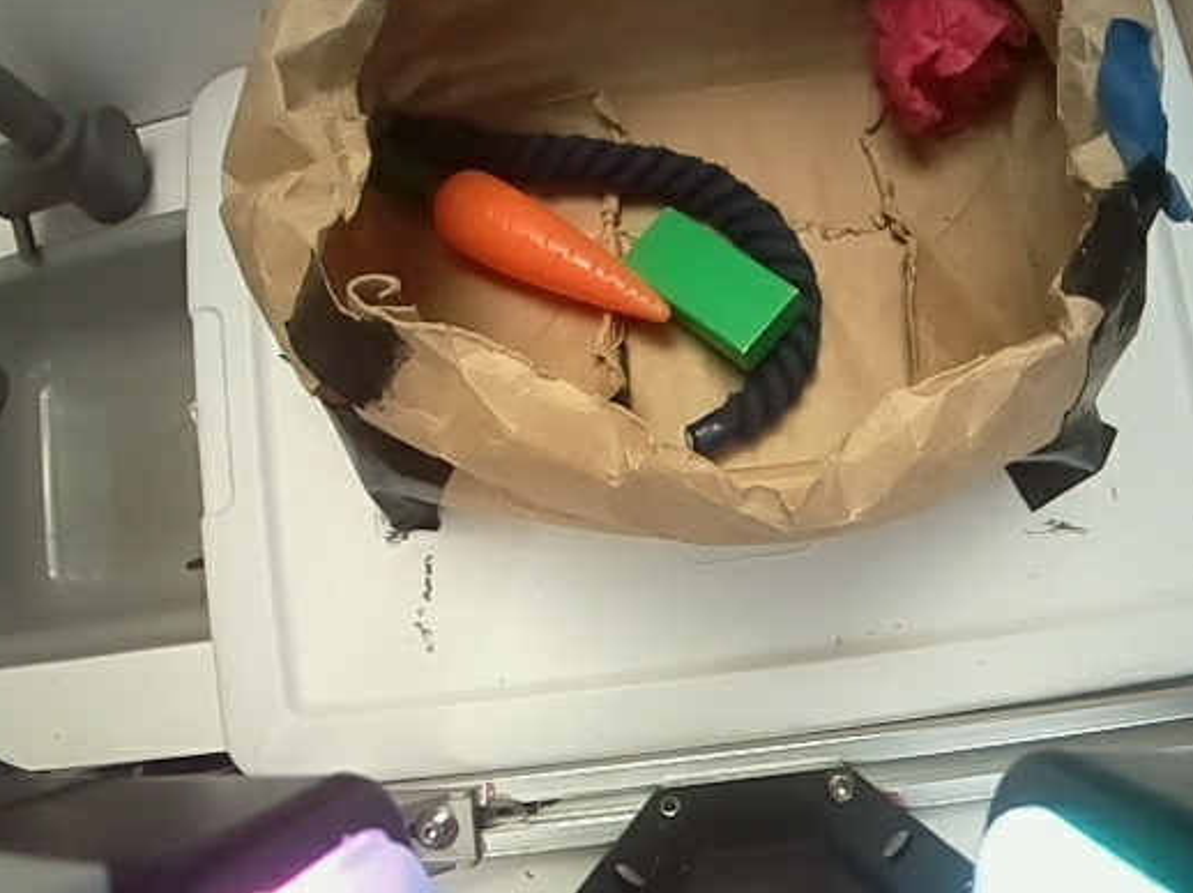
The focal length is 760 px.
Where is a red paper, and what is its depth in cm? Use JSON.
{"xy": [945, 49], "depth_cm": 24.1}
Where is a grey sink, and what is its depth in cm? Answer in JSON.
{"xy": [70, 452], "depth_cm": 29.5}
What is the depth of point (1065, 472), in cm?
27.1
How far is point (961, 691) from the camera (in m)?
0.270
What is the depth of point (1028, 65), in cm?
26.4
